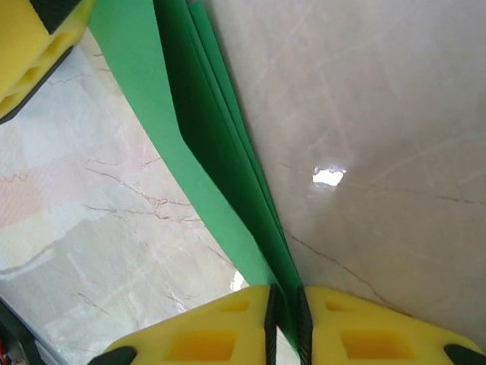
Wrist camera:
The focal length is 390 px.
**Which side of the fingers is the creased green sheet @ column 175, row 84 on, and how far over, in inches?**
Roughly 1.1in to the left for the creased green sheet @ column 175, row 84.

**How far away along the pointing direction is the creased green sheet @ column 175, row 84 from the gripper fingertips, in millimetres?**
Still 23mm.

